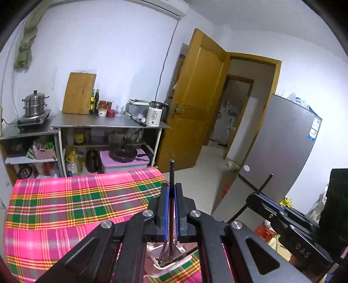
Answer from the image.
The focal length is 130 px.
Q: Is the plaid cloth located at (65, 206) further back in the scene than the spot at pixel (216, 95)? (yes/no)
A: No.
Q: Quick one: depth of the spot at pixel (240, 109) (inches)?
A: 128.1 in.
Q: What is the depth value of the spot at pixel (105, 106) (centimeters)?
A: 126.6 cm.
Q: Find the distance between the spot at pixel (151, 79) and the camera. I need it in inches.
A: 58.1 in.
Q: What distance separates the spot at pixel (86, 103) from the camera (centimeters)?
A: 111.1 cm.
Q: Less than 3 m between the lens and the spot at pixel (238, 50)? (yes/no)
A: Yes.
